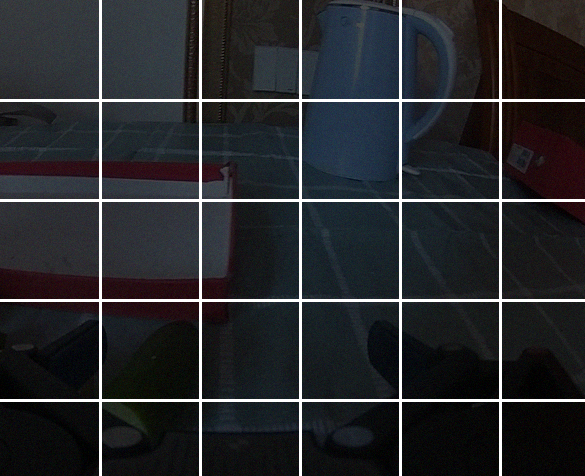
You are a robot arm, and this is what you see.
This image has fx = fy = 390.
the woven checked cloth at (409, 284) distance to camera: 31.1 centimeters
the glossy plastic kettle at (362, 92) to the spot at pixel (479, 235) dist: 22.5 centimeters
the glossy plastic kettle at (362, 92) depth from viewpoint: 47.3 centimeters
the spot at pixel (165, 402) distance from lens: 16.1 centimeters
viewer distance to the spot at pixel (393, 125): 48.9 centimeters
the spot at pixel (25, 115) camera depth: 61.2 centimeters
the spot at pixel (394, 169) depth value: 52.1 centimeters
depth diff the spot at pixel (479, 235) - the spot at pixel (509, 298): 9.6 centimeters
